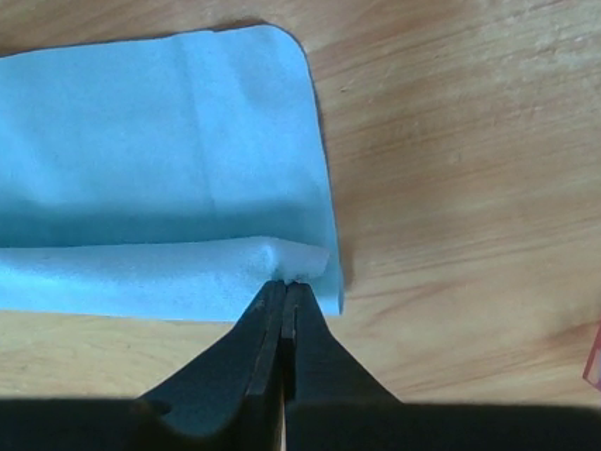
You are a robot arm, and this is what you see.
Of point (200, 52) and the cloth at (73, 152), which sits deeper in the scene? The cloth at (73, 152).
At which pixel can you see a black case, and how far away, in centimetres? Black case not found.
